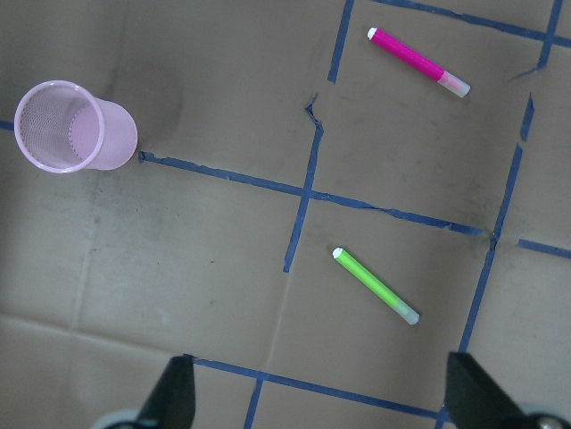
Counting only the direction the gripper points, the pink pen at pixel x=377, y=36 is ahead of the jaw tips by 33.3 centimeters.
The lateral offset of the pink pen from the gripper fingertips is 9.0 centimeters right.
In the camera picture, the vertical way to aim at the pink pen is up.
